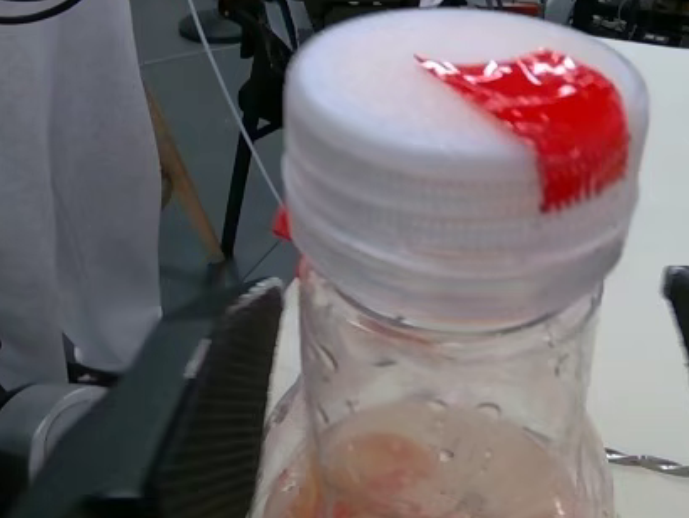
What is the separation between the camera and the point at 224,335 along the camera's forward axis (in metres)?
0.07

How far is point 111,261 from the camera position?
0.96 m

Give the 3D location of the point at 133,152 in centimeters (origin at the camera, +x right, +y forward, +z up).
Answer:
(-26.9, 87.2, 13.8)

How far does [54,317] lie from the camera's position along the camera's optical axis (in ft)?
2.81

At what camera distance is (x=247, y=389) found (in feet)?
0.27

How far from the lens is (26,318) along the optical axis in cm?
81.2

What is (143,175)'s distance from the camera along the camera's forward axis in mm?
905

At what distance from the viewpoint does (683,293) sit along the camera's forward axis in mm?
91

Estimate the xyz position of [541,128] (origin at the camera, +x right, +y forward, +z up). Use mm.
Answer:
(18, 60, 12)

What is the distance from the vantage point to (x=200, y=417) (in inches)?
2.68

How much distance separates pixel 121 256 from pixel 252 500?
932 millimetres

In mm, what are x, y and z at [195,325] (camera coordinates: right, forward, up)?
(-17, 76, -7)

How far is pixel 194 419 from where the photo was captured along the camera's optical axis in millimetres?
67
